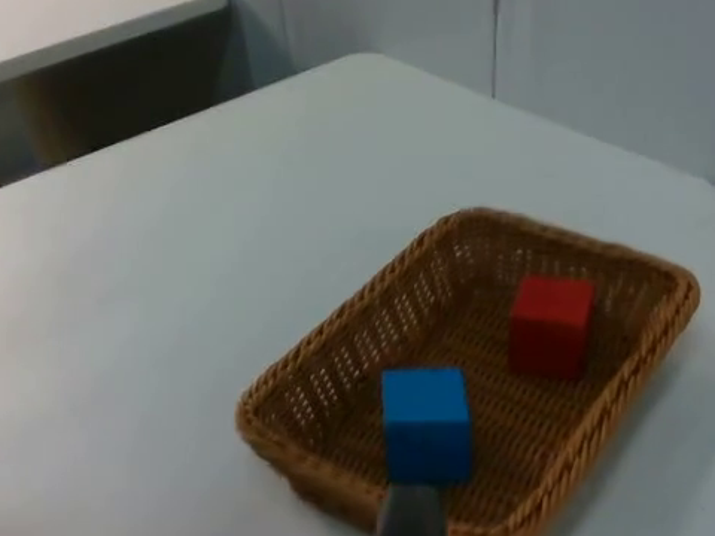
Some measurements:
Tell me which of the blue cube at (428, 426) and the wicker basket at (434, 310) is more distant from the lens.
wicker basket
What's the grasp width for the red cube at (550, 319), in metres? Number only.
0.050
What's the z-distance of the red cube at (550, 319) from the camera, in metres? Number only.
0.592
